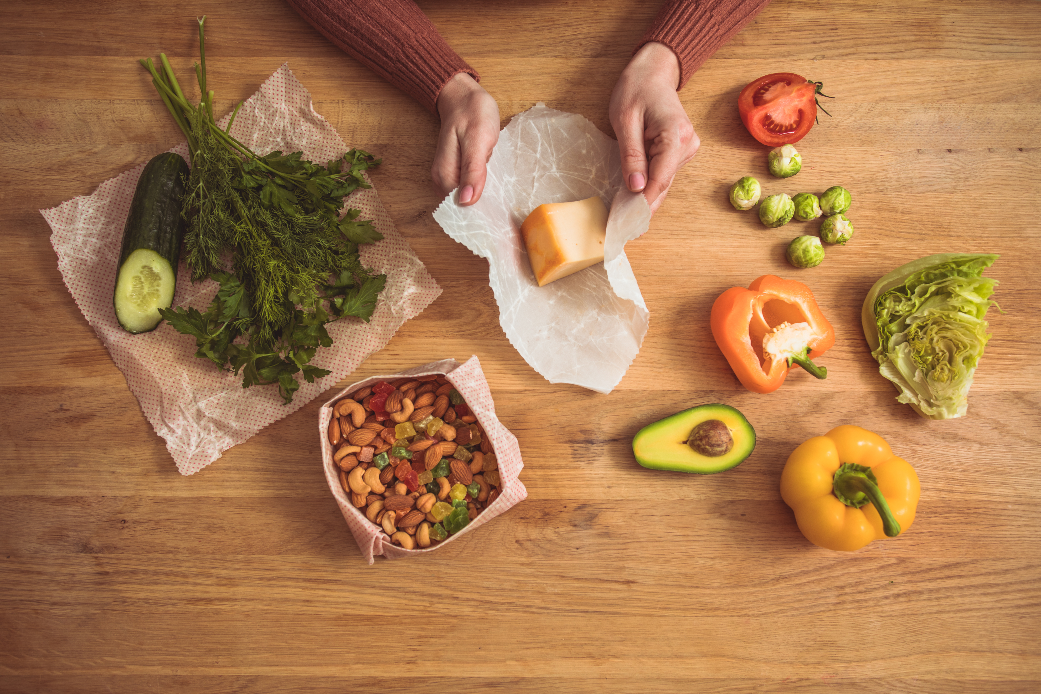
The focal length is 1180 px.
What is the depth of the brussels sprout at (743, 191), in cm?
103.6
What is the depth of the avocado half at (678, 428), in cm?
100.3
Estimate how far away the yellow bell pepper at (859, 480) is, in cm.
98.8
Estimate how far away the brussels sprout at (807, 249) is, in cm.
103.2
